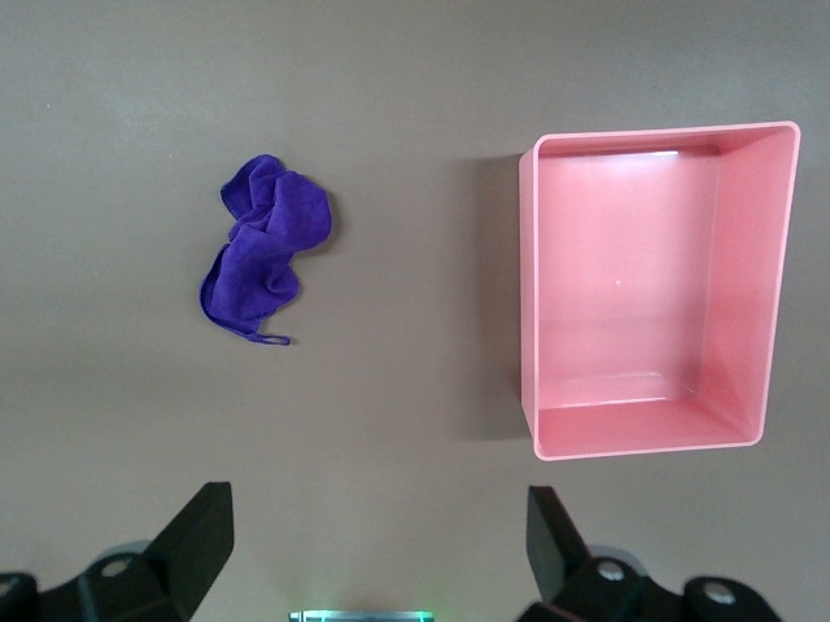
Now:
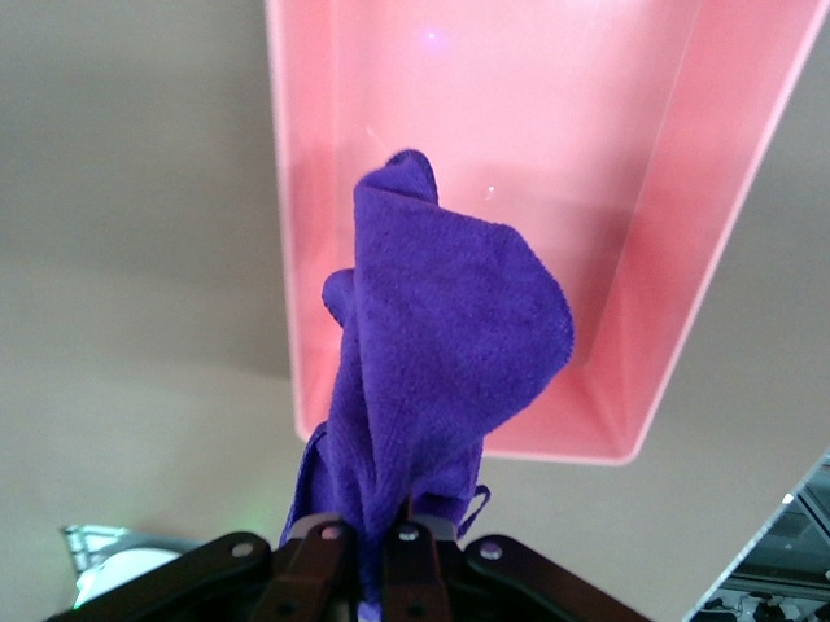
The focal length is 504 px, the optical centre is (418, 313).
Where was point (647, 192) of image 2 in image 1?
[714, 268]
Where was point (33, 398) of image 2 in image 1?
[294, 488]
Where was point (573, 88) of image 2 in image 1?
[657, 217]
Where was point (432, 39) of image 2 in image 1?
[575, 203]
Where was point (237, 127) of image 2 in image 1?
[462, 268]
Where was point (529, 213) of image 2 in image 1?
[643, 293]
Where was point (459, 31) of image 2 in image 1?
[590, 197]
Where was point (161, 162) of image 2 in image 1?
[413, 296]
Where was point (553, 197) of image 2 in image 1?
[656, 281]
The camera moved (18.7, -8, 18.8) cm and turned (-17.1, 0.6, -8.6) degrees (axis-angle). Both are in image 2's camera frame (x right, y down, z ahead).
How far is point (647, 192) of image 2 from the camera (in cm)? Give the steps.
Match in image 1: (714, 268)
Lens distortion: small
Without the rotation = (714, 268) rotated by (17.1, -0.6, 8.6) degrees = (740, 158)
Parallax in x = 740 - 647 = 93 px
Pixels from centre = 740 - 418 = 322 px
Depth = (focal length * move right - pixels from centre * move ahead) / parallax = (504 * 18.7 - 322 * 18.8) / 93 = (9424.8 - 6053.6) / 93 = 3371.2 / 93 = 36.2 cm
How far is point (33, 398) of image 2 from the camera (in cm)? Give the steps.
Match in image 1: (294, 488)
Lens distortion: small
Without the rotation = (294, 488) rotated by (17.1, -0.6, 8.6) degrees = (282, 312)
Parallax in x = 282 - 33 = 249 px
Pixels from centre = 282 - 418 = -136 px
Depth = (focal length * move right - pixels from centre * move ahead) / parallax = (504 * 18.7 - (-136) * 18.8) / 249 = (9424.8 - (-2556.8)) / 249 = 11981.6 / 249 = 48.1 cm
